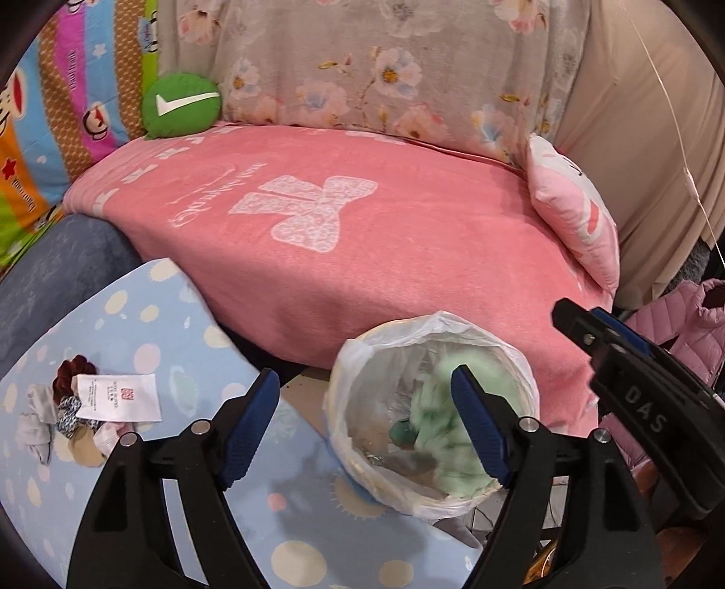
<question>Tell me how much more distant the spot at (x=306, y=407) is than the blue dotted table at pixel (x=150, y=317). In centimeters, please. Answer in JSON.</question>
<answer>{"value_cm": 18.8}</answer>
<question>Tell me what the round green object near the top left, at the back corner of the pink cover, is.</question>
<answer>It is a round green cushion with a white check-like mark on it.</answer>
<question>Tell me if the white bag at pixel (x=338, y=385) is nearer to the camera than 70 cm. Answer in JSON.</question>
<answer>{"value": true}</answer>
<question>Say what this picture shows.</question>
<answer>The picture shows a black gripper in a home setting with a polka-dot table, a lined bin and a pink-covered piece of furniture.</answer>
<question>Please report the distance between the lens and the pink sofa at pixel (x=363, y=254). In centimeters, please. Answer in JSON.</question>
<answer>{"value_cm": 40.6}</answer>
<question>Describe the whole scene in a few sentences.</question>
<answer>A black gripper reaches over a table with a blue polka-dot cover, where some scrunchies and a small white printed packet lie on the left. Beyond the table, a bin lined with a whitish plastic bag holds something pale green, next to a seat or bed draped in a pink cover with a bow pattern. Floral fabric hangs at the back, and a puffy pink garment is partly visible on the right.</answer>
